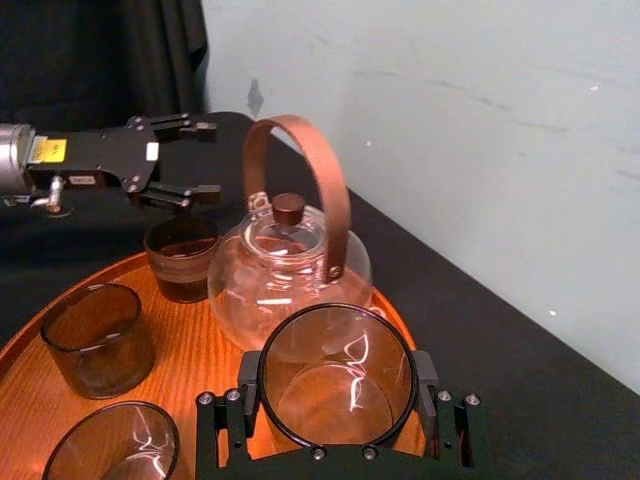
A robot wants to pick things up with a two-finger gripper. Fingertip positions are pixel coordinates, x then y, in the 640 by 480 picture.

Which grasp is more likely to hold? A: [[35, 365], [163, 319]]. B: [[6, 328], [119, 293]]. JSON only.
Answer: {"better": "A", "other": "misses"}

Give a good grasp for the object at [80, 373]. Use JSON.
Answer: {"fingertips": [[37, 369], [160, 317]]}

